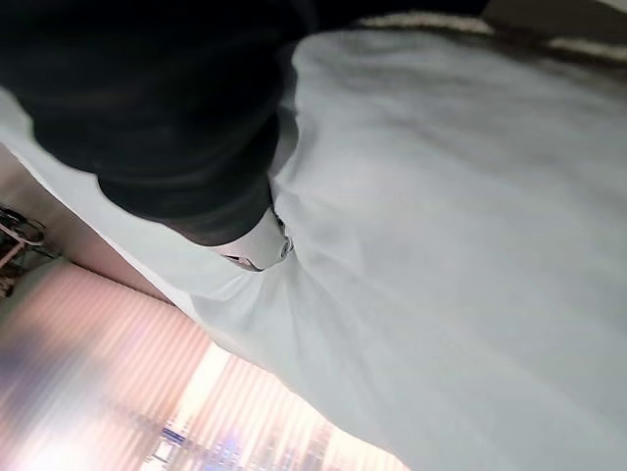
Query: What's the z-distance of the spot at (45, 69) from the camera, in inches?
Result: 3.6 inches
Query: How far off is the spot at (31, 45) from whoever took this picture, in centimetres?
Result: 8.6 centimetres
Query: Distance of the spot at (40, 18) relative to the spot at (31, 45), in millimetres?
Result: 10 millimetres
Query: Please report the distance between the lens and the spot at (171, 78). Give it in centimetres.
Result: 10.1 centimetres
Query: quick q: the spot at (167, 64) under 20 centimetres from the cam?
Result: Yes
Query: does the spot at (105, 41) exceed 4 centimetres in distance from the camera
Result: Yes
